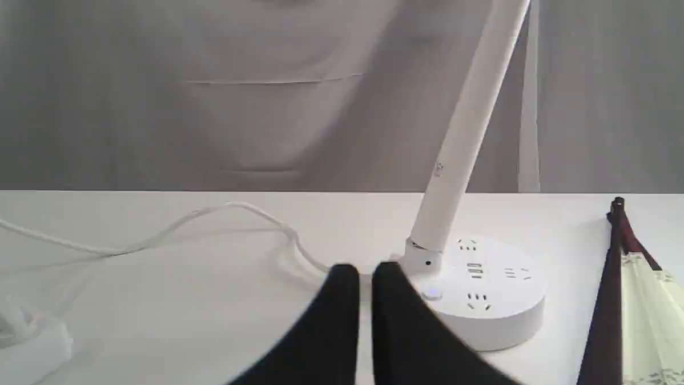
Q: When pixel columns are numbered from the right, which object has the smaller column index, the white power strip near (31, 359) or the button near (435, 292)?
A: the button
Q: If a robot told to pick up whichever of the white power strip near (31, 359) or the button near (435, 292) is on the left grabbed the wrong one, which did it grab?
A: the button
